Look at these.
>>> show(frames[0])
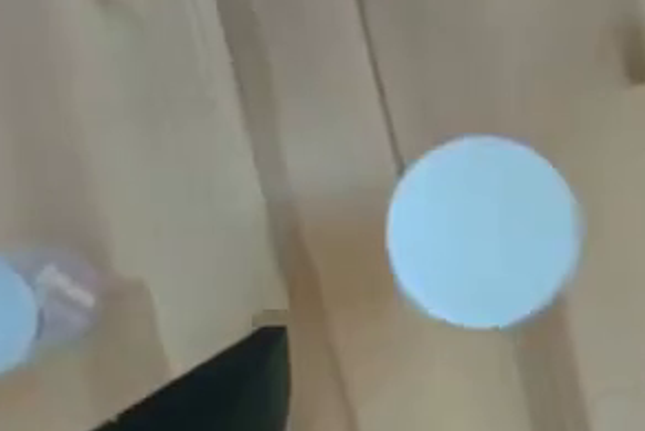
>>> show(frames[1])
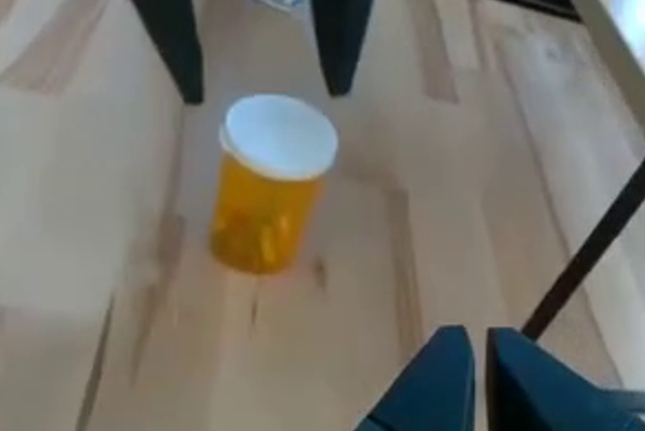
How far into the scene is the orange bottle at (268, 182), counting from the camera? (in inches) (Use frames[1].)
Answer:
10.8
